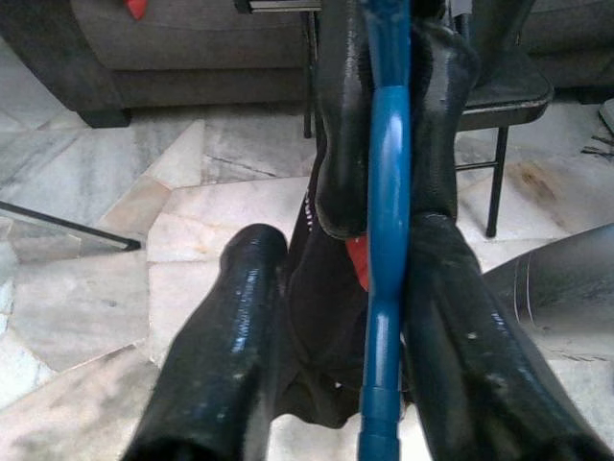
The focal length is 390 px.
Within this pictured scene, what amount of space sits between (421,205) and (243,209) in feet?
3.040

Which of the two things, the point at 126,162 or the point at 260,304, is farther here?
the point at 126,162

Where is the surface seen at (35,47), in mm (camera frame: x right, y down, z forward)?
(-667, -459, 938)

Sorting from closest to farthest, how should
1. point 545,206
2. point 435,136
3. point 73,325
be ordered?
point 435,136, point 73,325, point 545,206

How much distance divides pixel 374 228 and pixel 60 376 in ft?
2.984

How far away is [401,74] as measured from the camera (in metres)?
0.081

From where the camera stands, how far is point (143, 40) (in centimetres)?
91.4

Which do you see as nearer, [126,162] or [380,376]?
[380,376]

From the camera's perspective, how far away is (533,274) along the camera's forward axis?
29.6cm

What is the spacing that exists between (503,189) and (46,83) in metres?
1.243

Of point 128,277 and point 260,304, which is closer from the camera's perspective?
point 260,304

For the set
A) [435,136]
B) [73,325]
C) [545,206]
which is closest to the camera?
[435,136]

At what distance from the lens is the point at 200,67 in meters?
0.987

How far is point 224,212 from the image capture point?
988 millimetres

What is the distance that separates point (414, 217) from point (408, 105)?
0.025 m

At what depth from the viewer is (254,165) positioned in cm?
107.8

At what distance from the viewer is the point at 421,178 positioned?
3.51 inches

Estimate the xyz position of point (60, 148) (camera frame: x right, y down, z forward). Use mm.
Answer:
(-723, -251, 1119)

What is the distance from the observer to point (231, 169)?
1.068 m

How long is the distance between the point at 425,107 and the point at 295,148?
1045mm

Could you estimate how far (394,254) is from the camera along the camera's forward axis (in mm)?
80

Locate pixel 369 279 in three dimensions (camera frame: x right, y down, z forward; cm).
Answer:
(1.4, 1.0, 8.5)

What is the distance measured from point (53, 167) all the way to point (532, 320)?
121.7 centimetres
